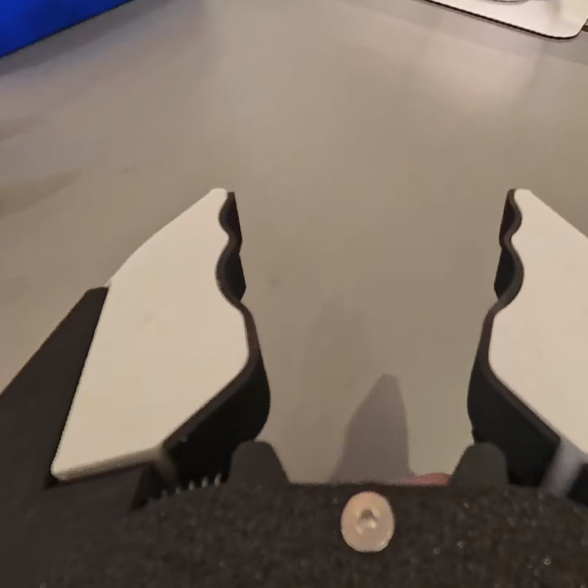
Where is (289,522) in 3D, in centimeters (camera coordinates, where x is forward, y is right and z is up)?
(5.5, 0.1, -2.5)

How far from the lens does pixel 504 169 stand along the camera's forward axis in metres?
0.263

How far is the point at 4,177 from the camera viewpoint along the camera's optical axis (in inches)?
10.89

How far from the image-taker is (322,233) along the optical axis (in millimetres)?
241

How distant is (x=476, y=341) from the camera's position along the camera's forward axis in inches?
7.79

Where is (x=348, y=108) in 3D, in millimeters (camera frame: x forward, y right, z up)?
(308, 43, 142)

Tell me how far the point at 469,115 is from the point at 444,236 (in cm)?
13.1

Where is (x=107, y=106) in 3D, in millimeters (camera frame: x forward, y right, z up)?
(316, -127, 135)

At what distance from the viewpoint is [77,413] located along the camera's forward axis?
0.075 meters

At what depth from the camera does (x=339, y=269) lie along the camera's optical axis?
226 mm

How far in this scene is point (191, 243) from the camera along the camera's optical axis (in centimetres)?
10.4

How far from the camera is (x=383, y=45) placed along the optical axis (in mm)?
364

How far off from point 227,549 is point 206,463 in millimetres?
23

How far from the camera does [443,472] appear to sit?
17.1 centimetres
